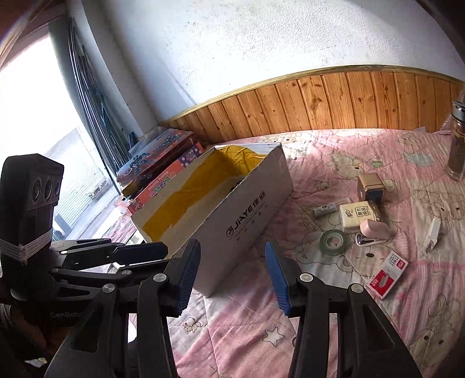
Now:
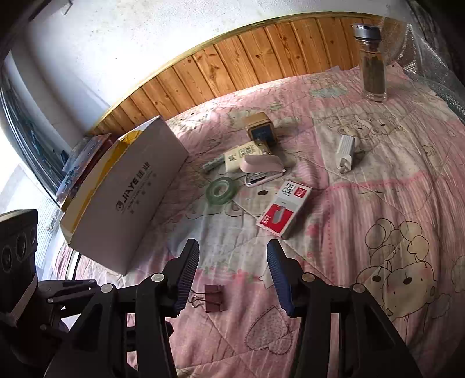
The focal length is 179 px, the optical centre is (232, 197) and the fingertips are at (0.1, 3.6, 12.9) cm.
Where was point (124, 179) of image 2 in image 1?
[242, 205]
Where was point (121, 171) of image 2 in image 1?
[241, 196]
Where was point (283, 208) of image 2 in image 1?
[387, 275]
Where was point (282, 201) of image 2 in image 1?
[388, 269]
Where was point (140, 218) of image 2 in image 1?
[242, 246]
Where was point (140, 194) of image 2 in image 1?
[250, 222]
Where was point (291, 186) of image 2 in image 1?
[395, 257]
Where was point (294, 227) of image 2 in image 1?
[389, 291]
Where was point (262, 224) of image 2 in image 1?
[371, 286]
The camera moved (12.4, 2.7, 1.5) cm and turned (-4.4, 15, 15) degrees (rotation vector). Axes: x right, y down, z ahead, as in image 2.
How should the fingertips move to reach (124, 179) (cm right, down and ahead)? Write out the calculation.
Match in image 1: (242, 205)
Lens distortion: too large to triangulate
Depth ~ 26.2 cm
Right of the camera ~ -18.1 cm
Down from the camera ~ -3.0 cm
From the fingertips = (right, down, depth) - fingertips = (-18.1, -3.0, 26.2) - (0.1, 3.6, 12.9) = (-18.2, -6.6, 13.3) cm
Is that point where the fingertips would close? no
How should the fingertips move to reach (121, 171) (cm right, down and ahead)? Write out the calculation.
Match in image 1: (241, 196)
Lens distortion: too large to triangulate
Depth ~ 25.6 cm
Right of the camera ~ -18.5 cm
Down from the camera ~ -4.2 cm
From the fingertips = (right, down, depth) - fingertips = (-18.5, -4.2, 25.6) - (0.1, 3.6, 12.9) = (-18.6, -7.8, 12.7) cm
Is that point where the fingertips would close? no
